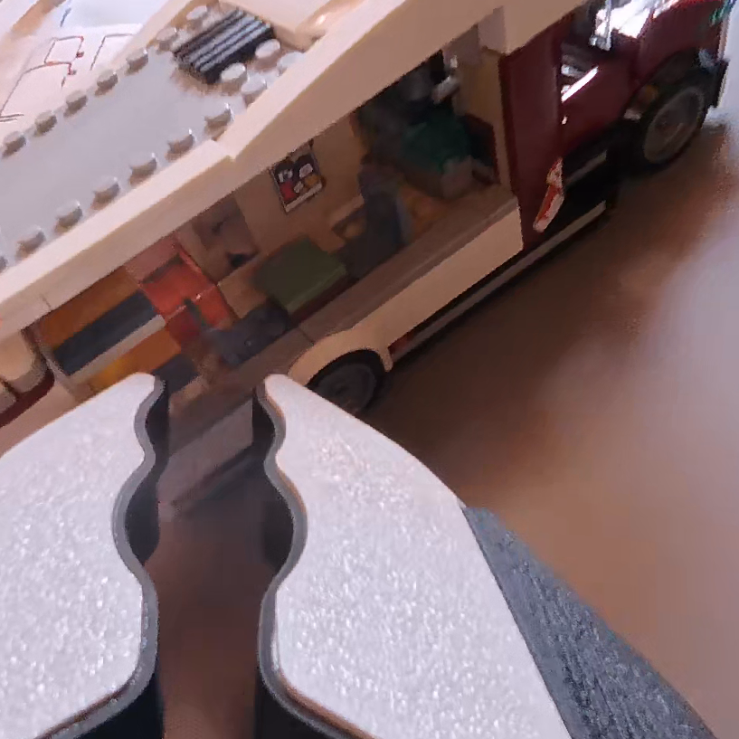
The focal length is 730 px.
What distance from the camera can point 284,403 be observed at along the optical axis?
11.6cm

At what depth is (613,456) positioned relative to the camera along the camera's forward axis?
0.546 feet

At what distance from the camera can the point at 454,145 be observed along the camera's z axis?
18.0cm

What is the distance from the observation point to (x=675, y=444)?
16.5 cm

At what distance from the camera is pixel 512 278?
0.656 feet

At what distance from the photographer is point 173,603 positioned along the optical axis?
0.163 metres

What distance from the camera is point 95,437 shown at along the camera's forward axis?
0.101m

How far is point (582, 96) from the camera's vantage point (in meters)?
0.181

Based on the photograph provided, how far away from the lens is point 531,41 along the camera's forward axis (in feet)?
0.507
